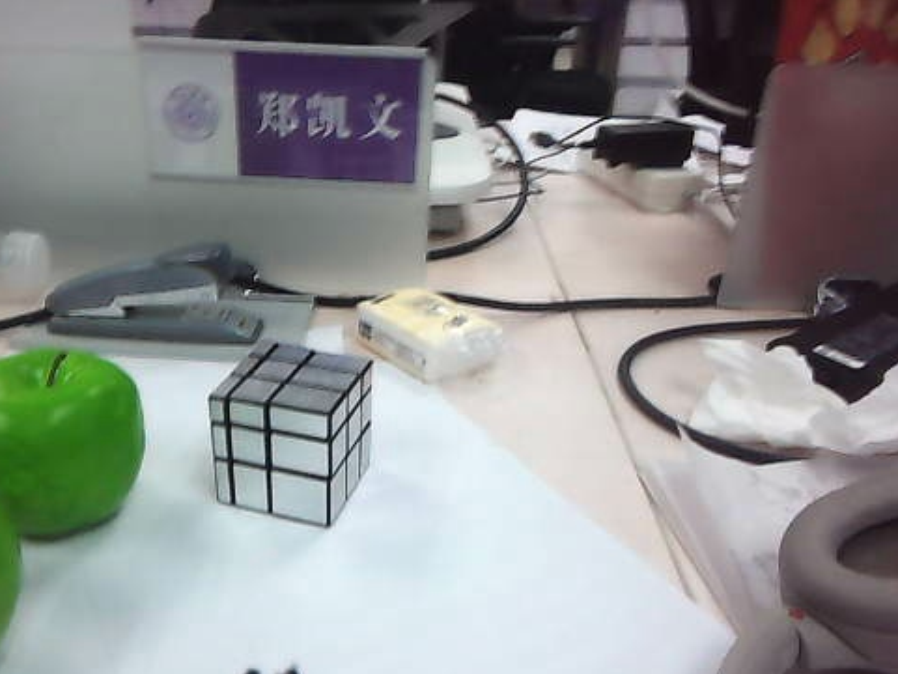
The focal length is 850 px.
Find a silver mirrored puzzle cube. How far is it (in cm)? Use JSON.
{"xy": [290, 415], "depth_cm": 35.5}
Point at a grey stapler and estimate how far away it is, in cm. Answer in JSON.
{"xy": [161, 297], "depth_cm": 52.9}
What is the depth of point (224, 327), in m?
0.531
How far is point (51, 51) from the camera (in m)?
0.546
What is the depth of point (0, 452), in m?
0.332
